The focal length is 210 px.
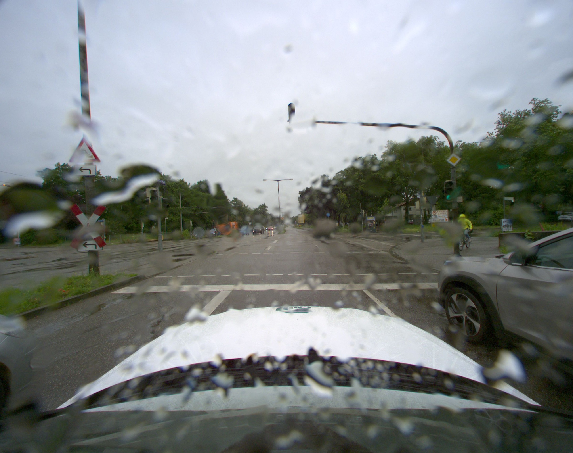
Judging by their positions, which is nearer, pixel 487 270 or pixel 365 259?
pixel 487 270

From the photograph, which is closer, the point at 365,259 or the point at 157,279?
the point at 157,279

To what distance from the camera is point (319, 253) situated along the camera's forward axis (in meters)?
11.4

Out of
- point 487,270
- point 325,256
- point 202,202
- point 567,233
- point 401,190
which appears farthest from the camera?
point 202,202

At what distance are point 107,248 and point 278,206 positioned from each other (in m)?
33.6

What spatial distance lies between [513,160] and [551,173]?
26.9ft

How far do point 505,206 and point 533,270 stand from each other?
129ft

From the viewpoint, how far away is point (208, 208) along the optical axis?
228 feet

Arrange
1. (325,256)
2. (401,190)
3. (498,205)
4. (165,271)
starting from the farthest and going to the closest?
(401,190)
(498,205)
(325,256)
(165,271)

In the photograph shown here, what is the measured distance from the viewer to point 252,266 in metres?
7.93

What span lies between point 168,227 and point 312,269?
2097 inches

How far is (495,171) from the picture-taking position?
130ft

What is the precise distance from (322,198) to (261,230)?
1581 cm

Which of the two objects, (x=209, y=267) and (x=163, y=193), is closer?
(x=209, y=267)

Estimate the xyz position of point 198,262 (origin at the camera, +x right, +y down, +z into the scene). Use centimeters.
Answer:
(-400, 161, 932)

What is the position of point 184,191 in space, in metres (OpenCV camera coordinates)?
(-30.47, -9.54, 61.58)

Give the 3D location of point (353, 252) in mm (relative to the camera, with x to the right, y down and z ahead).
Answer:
(3383, 1441, 11531)

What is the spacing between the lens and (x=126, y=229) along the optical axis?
665 cm

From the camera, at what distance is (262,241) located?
20509mm

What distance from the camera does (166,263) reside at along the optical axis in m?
9.54

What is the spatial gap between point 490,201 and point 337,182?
77.3 feet

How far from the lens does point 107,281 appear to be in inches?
231

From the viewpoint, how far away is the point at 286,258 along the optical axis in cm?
973
